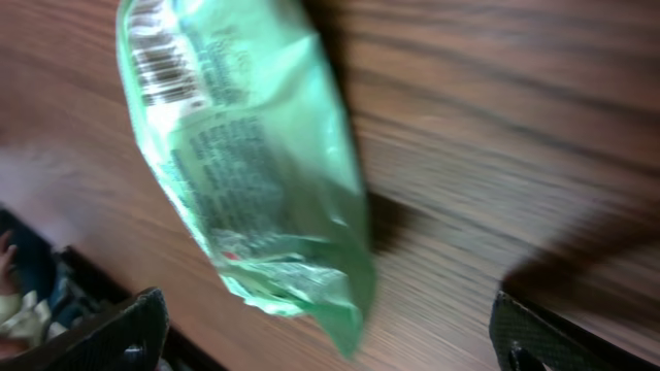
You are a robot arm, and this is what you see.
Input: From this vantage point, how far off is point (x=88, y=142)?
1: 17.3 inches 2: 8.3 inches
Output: 2
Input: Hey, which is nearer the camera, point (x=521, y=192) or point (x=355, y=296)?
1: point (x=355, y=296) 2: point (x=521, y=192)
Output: 2
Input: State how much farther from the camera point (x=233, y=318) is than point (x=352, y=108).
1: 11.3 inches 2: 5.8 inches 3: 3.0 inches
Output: 2
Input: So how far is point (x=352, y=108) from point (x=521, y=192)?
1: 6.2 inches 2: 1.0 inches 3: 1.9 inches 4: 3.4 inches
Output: 3
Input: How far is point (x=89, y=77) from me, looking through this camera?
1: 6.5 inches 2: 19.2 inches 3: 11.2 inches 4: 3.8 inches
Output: 1
